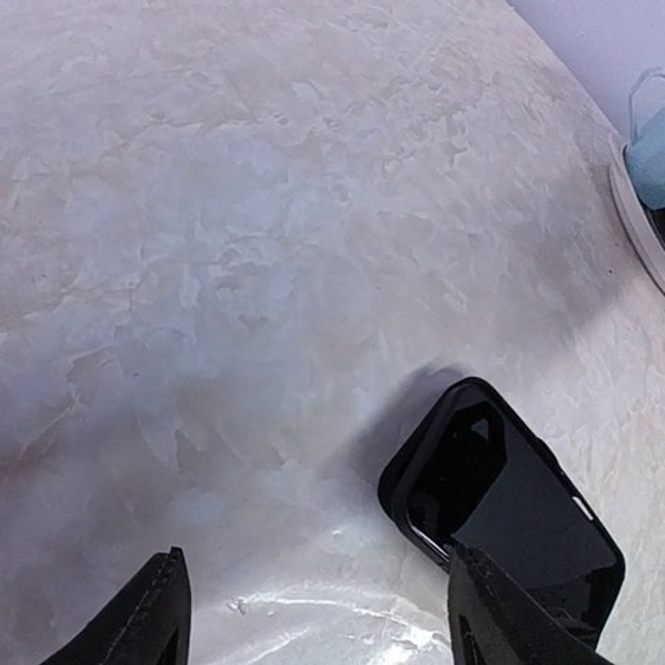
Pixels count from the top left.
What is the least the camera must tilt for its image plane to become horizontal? Roughly 33°
